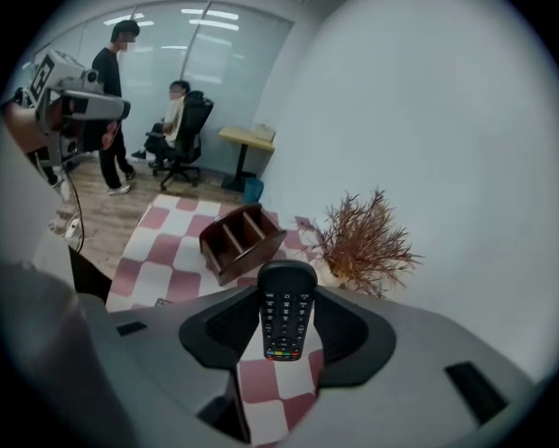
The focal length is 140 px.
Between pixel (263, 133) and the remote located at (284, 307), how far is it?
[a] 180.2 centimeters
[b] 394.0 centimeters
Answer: a
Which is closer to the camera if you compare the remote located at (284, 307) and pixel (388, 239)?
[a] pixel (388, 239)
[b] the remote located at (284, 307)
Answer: b
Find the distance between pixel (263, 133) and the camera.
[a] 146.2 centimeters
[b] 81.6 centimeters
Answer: a
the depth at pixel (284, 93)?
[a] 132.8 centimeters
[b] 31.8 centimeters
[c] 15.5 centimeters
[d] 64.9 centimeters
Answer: a
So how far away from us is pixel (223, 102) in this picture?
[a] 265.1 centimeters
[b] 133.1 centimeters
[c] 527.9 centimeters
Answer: b
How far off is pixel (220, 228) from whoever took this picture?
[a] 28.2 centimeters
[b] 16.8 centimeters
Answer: a
